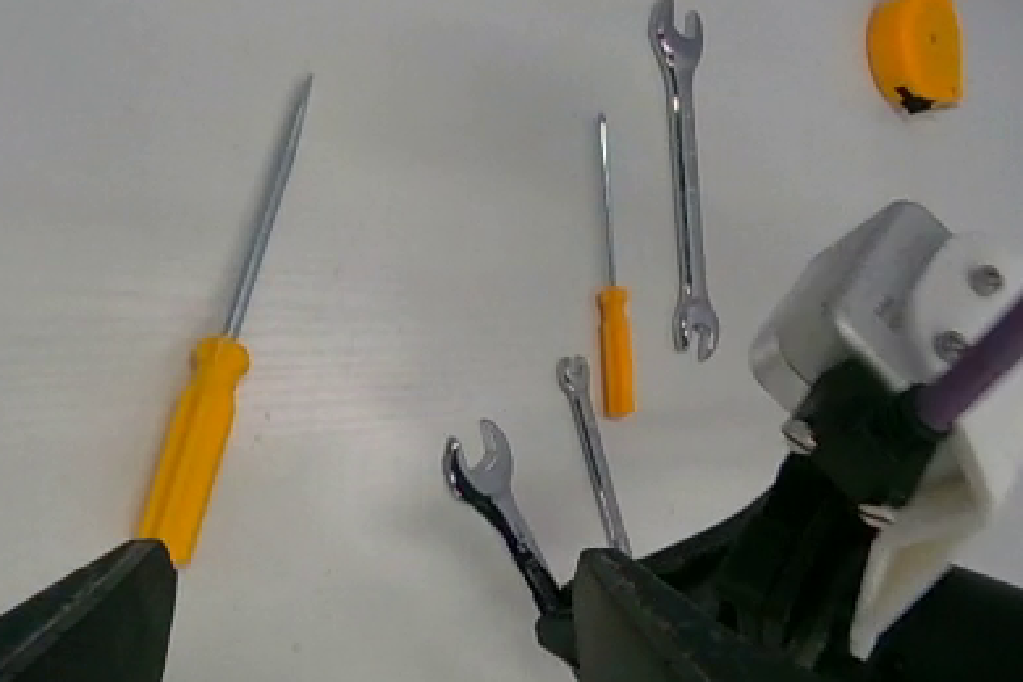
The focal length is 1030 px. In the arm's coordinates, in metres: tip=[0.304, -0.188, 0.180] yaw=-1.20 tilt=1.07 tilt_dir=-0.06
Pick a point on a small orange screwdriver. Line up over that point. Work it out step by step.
Small orange screwdriver: at (612, 300)
Going straight down, the gripper lands at: (32, 527)
Gap right in the image ≈ 0.214 m
Gap up in the image ≈ 0.084 m
Image right, in the arm's axes = (cos(yaw), sin(yaw)) = (cos(-1.20), sin(-1.20)) = (0.362, -0.932)
Image up, in the arm's axes = (-sin(yaw), cos(yaw)) = (0.932, 0.362)
Move = gap right × image right + gap up × image up = 0.214 × (0.362, -0.932) + 0.084 × (0.932, 0.362) = (0.156, -0.169) m
New position = tip + move = (0.304, -0.188) + (0.156, -0.169) = (0.460, -0.357) m
Length of the move = √(0.156² + (-0.169)²) = 0.230 m
Lined up before the move (within 0.02 m)? 0.230 ≥ 0.02, so no
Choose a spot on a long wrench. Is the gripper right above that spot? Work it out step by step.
Long wrench: at (483, 486)
Going straight down, the gripper lands at: (32, 527)
Gap right in the image ≈ 0.151 m
Gap up in the image ≈ 0.011 m
Image right, in the arm's axes = (cos(yaw), sin(yaw)) = (cos(-1.20), sin(-1.20)) = (0.362, -0.932)
Image up, in the arm's axes = (-sin(yaw), cos(yaw)) = (0.932, 0.362)
Move = gap right × image right + gap up × image up = 0.151 × (0.362, -0.932) + 0.011 × (0.932, 0.362) = (0.065, -0.137) m
New position = tip + move = (0.304, -0.188) + (0.065, -0.137) = (0.369, -0.325) m
Length of the move = √(0.065² + (-0.137)²) = 0.152 m
Lined up (within 0.02 m)? 0.152 ≥ 0.02, so no
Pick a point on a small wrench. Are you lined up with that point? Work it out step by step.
Small wrench: at (675, 51)
Going straight down, the gripper lands at: (32, 527)
Gap right in the image ≈ 0.252 m
Gap up in the image ≈ 0.192 m
Image right, in the arm's axes = (cos(yaw), sin(yaw)) = (cos(-1.20), sin(-1.20)) = (0.362, -0.932)
Image up, in the arm's axes = (-sin(yaw), cos(yaw)) = (0.932, 0.362)
Move = gap right × image right + gap up × image up = 0.252 × (0.362, -0.932) + 0.192 × (0.932, 0.362) = (0.270, -0.165) m
New position = tip + move = (0.304, -0.188) + (0.270, -0.165) = (0.574, -0.353) m
Length of the move = √(0.270² + (-0.165)²) = 0.316 m
Lined up (within 0.02 m)? 0.316 ≥ 0.02, so no
